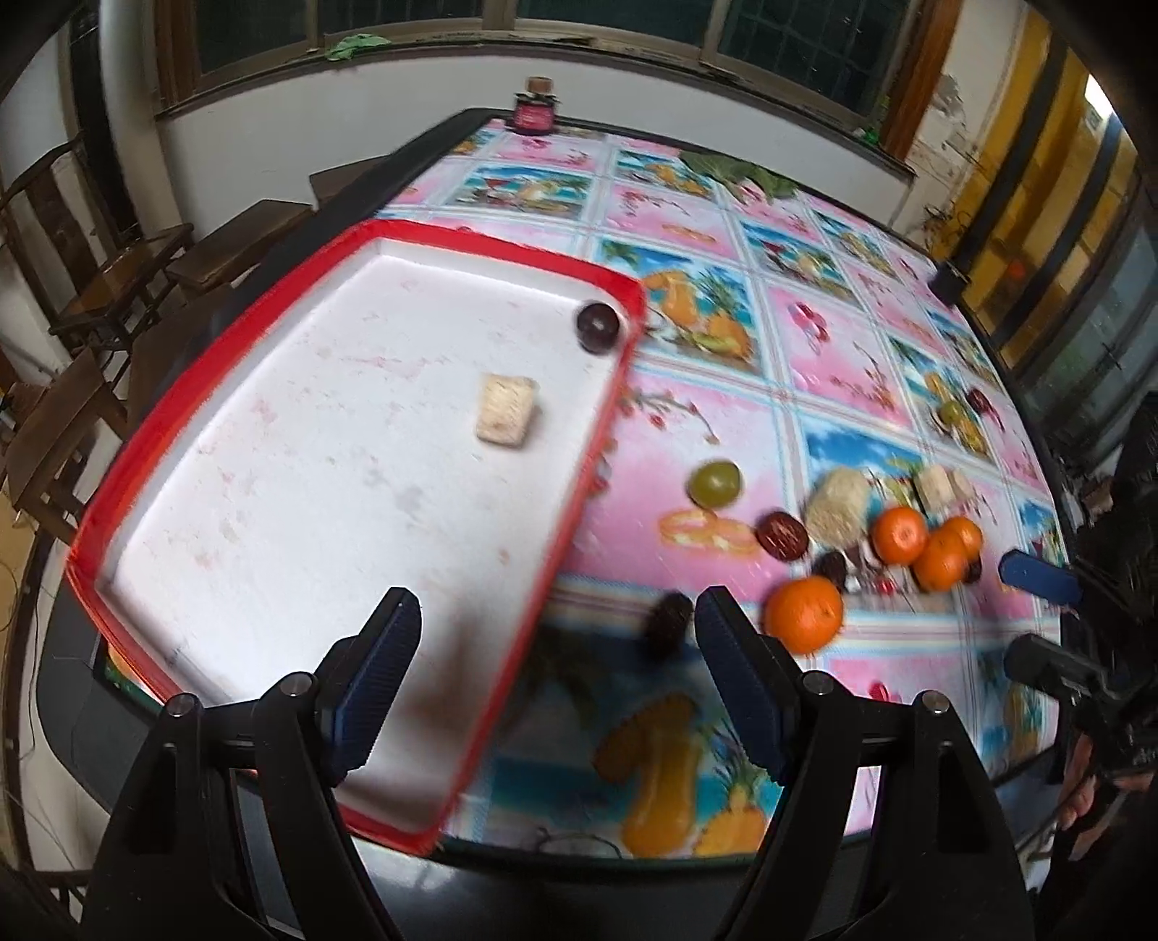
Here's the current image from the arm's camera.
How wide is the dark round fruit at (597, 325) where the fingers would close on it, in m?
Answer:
approx. 0.024 m
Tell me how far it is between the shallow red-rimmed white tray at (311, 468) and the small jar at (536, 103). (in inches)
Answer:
approx. 22.3 in
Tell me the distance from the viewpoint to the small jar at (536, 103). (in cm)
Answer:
approx. 44.5 cm
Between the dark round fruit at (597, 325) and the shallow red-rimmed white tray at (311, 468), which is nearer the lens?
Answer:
the shallow red-rimmed white tray
